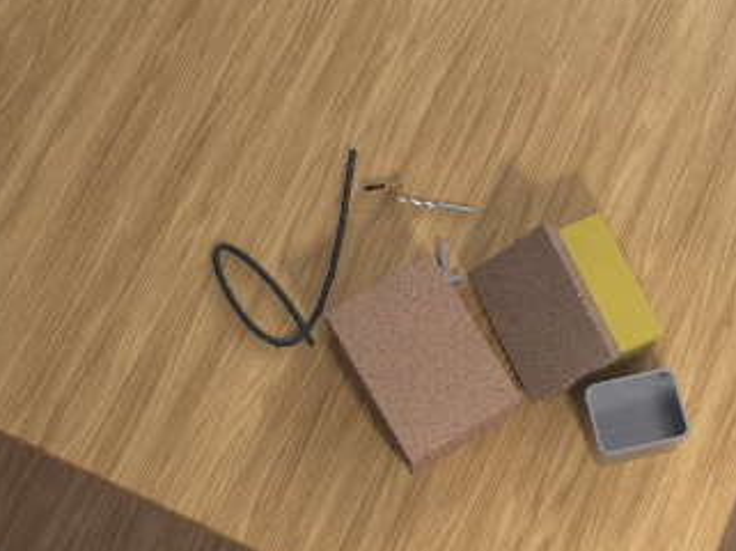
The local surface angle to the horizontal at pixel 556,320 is 34°.
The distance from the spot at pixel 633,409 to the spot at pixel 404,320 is 187 millimetres.
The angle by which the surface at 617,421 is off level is 0°.
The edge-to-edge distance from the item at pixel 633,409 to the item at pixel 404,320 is 47 millimetres.
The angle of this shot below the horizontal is 73°.
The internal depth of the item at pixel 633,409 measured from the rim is 44 millimetres.
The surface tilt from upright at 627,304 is 90°.
